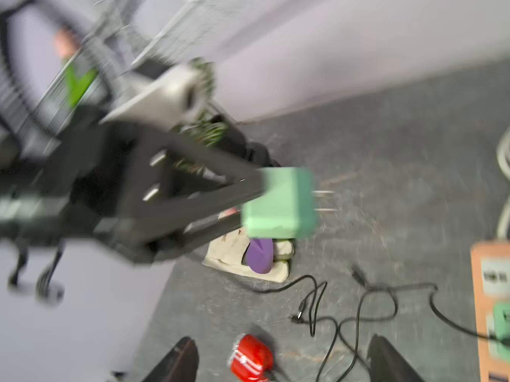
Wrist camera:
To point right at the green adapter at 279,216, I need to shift 0.001 m to the left and 0.018 m up.
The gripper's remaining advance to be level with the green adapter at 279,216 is 0.067 m.
